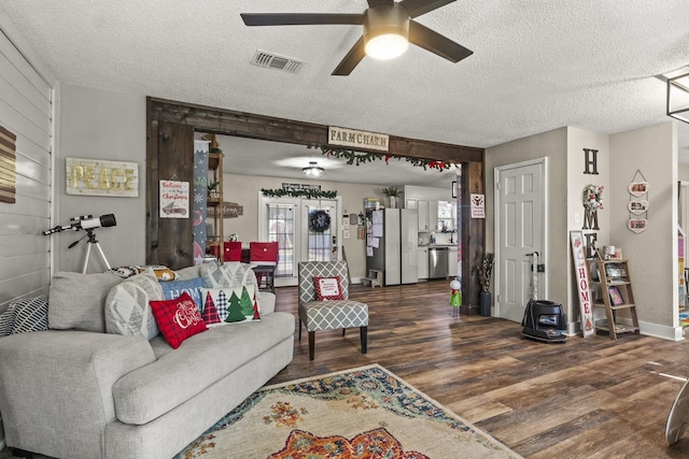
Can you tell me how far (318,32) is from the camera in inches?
87.1

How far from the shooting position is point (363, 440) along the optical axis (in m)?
1.97

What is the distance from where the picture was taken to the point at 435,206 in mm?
8672

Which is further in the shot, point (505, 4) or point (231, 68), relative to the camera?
point (231, 68)

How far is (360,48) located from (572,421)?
2.60 m

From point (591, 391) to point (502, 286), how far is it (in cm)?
236

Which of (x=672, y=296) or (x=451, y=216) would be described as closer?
(x=672, y=296)

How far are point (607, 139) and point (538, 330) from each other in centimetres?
266

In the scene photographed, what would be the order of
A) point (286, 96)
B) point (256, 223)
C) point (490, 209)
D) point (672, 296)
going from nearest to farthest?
point (286, 96) < point (672, 296) < point (490, 209) < point (256, 223)

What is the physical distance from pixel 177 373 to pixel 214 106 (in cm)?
267

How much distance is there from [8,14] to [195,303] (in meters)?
2.06

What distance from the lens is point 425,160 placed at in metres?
5.02

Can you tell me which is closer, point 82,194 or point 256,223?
point 82,194

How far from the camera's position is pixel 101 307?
2035 mm

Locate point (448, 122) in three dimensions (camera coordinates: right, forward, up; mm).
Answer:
(1188, 3984, 1231)

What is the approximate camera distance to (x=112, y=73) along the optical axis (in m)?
2.77

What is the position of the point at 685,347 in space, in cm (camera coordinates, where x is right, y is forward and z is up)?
(351, 359, -122)

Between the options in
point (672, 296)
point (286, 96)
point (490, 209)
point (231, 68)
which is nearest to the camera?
point (231, 68)

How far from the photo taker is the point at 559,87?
3.02 metres

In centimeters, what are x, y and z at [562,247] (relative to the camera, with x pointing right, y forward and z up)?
(259, 414, -22)

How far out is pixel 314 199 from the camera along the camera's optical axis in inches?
311

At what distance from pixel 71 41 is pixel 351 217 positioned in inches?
252

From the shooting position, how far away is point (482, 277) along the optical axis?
200 inches
